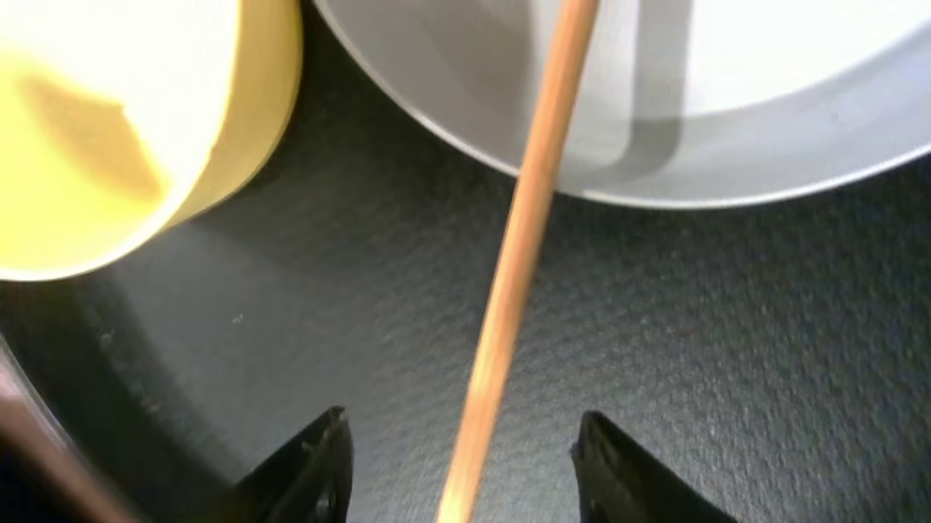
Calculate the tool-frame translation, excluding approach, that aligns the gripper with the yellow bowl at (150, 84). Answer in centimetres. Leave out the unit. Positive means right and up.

(-9.4, 6.1)

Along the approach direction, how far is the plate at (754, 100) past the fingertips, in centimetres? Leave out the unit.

4.4

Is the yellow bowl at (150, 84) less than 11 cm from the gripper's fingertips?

No

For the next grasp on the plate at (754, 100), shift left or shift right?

right

